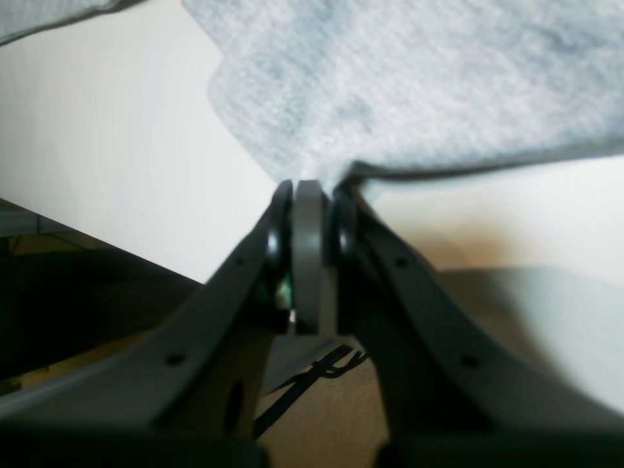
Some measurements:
From where the camera stands, is point (x=338, y=403) or point (x=409, y=364) closer? Answer in JSON.
=> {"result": "point (x=409, y=364)"}
Of point (x=556, y=311) and point (x=296, y=418), which is a longer way from the camera? Answer in JSON.
=> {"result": "point (x=296, y=418)"}
How far off is the spot at (x=456, y=84) from whoever took this picture (centimeters)? Answer in JSON.
=> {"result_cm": 9.3}
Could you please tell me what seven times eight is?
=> Fifty-six
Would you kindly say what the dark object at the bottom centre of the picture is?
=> It appears to be the black gripper, with its fingers pointing up into the scene.
dist the spot at (x=456, y=84) to point (x=338, y=403) (centimeters)? Answer in JSON.
=> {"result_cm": 113.2}
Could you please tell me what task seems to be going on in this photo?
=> A gripper seems to be handling a piece of fabric, perhaps to fold or move it.
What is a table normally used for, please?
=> Holding things or working on
